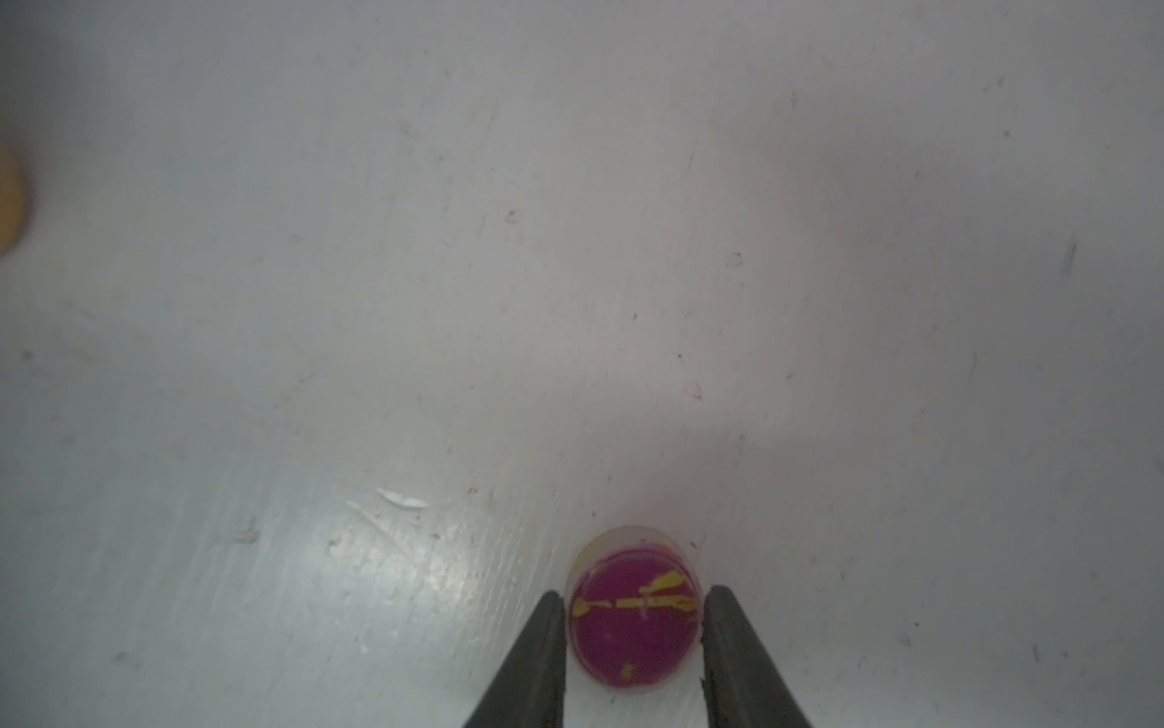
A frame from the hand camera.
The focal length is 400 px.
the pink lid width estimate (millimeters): 28
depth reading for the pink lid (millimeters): 83
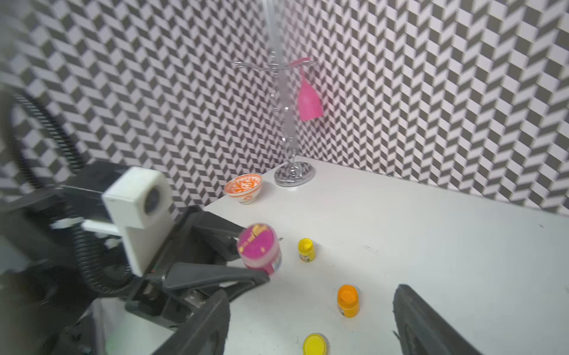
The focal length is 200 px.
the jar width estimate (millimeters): 38
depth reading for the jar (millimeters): 162
